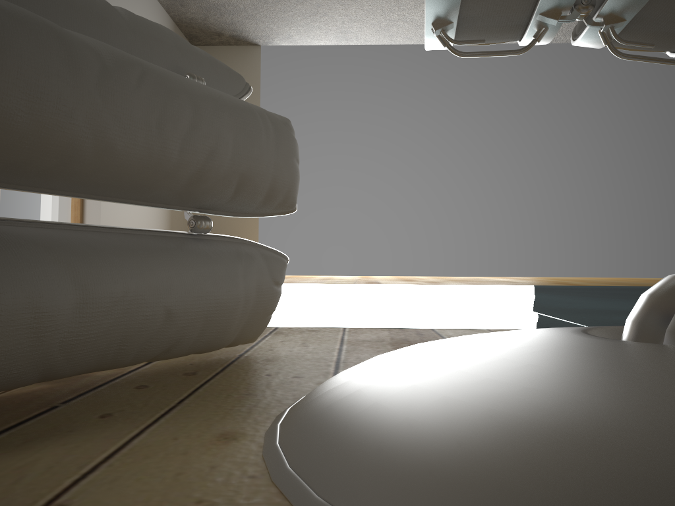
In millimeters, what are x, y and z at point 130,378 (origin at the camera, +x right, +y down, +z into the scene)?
(-203, 140, 573)

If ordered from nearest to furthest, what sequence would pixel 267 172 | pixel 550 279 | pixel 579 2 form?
pixel 579 2
pixel 267 172
pixel 550 279

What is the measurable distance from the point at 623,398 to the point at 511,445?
6 centimetres

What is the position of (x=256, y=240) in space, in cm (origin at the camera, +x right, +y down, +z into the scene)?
(-85, 6, 613)

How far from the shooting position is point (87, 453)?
0.35m

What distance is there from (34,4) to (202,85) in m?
0.15

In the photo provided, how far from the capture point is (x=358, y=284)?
10.9 ft

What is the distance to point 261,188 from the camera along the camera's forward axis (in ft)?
2.10

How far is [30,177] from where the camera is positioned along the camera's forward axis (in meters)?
0.44

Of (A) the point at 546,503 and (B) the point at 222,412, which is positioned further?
(B) the point at 222,412

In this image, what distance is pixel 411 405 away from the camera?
30 cm

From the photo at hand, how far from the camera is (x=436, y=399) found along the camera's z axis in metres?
0.30

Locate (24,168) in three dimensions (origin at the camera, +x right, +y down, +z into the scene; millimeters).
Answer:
(-224, -48, 417)

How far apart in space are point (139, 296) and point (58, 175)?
12 cm

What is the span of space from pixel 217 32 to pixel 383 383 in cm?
607

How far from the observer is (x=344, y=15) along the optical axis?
5.47 meters

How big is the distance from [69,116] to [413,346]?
1.02 feet

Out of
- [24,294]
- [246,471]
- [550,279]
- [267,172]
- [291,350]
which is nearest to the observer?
[246,471]

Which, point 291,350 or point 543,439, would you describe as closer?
point 543,439

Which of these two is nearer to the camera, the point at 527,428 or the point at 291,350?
the point at 527,428

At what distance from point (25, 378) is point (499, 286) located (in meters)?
3.03

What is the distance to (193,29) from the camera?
581cm

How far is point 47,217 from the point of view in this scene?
143 inches
